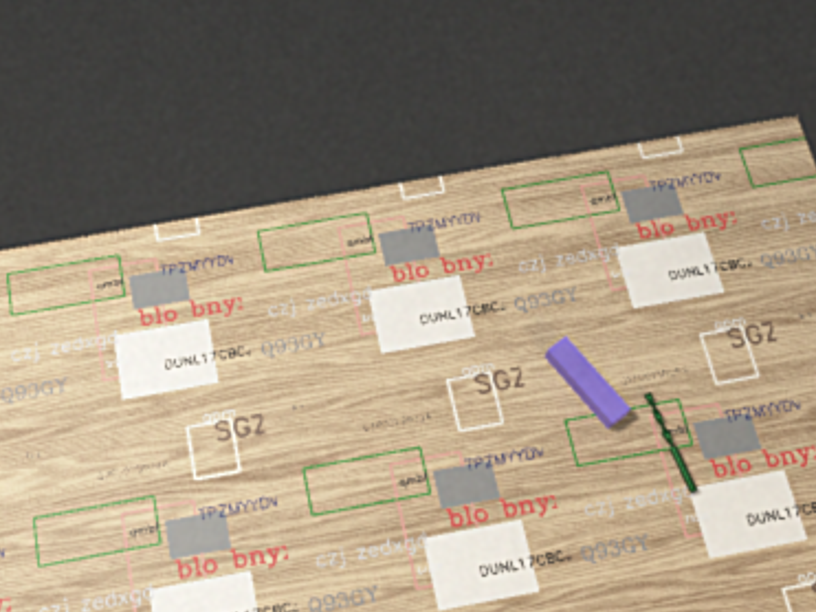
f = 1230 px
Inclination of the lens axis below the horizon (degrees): 66°
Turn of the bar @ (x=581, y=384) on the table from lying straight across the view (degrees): 51°
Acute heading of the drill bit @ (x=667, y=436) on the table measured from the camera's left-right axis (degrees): 69°
